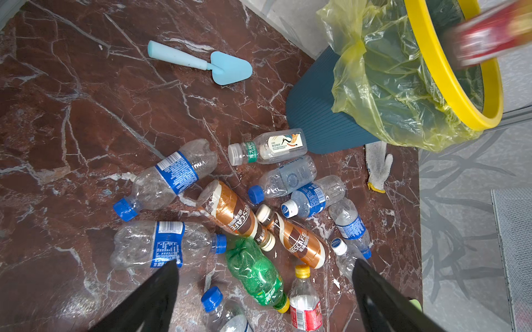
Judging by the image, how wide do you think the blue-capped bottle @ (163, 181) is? around 5.3 cm
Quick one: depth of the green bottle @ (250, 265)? around 30.8 cm
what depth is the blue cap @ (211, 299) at around 28.7 cm
